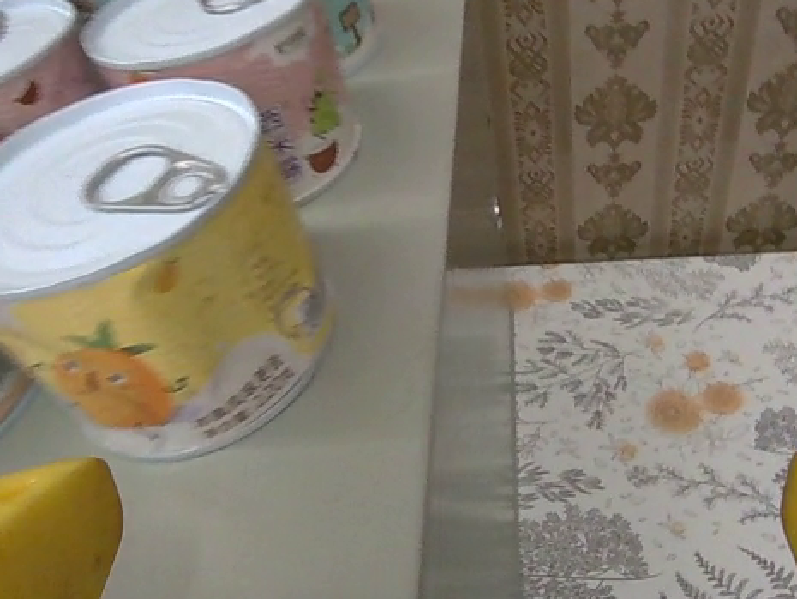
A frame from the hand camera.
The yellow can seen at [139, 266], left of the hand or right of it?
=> left
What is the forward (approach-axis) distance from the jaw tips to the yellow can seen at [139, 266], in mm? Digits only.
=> 43
